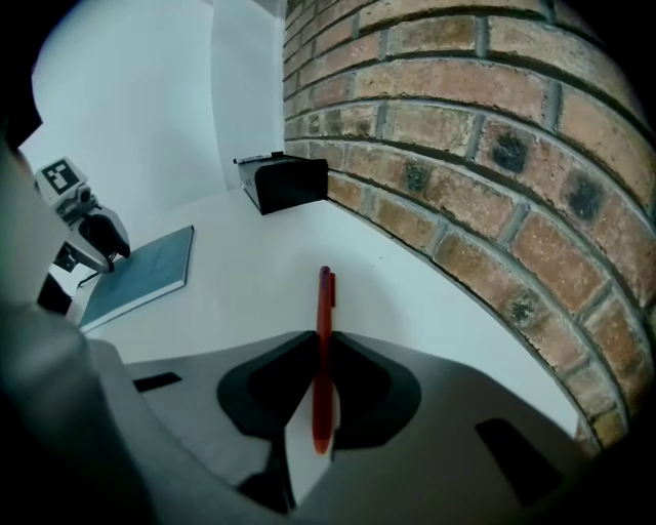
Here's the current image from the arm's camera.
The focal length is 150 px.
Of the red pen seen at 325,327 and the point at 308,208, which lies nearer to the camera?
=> Closer: the red pen seen at 325,327
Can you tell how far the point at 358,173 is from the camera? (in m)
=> About 0.226 metres from the camera.
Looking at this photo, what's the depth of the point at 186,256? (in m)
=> Approximately 0.164 metres.
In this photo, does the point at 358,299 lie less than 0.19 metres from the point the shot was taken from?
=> Yes.
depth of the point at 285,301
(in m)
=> The camera is 0.137 metres from the point at 285,301.
